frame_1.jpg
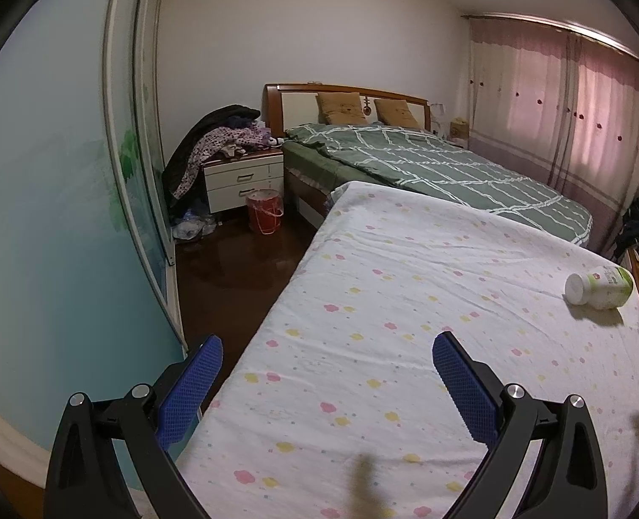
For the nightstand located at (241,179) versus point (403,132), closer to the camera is the nightstand located at (241,179).
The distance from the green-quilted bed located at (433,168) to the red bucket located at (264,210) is 1.11 metres.
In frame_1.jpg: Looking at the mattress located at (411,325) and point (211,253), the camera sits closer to the mattress located at (411,325).
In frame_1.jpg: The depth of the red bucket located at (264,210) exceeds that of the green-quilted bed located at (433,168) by 0.34 metres.
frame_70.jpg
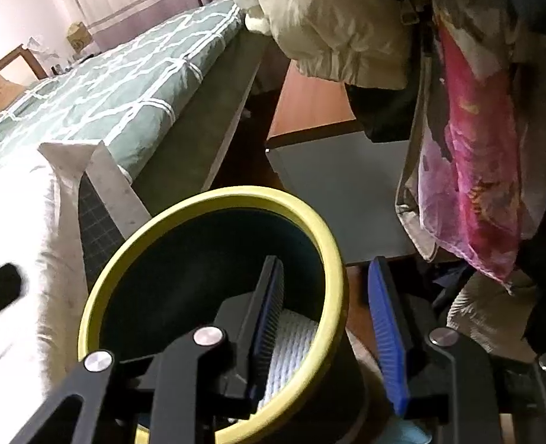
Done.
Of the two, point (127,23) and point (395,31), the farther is point (127,23).
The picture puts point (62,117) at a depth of 1.41 metres.
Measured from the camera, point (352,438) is 0.43 metres away.
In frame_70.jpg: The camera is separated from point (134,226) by 0.67 metres.
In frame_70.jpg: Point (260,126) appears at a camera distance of 1.91 metres.
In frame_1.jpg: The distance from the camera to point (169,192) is 1.63 metres.
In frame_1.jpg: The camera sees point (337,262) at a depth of 0.26 metres.
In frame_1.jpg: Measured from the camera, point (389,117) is 2.21 metres away.
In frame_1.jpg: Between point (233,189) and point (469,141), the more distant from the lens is point (469,141).
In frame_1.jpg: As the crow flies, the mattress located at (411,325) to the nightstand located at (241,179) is 1.75 metres.
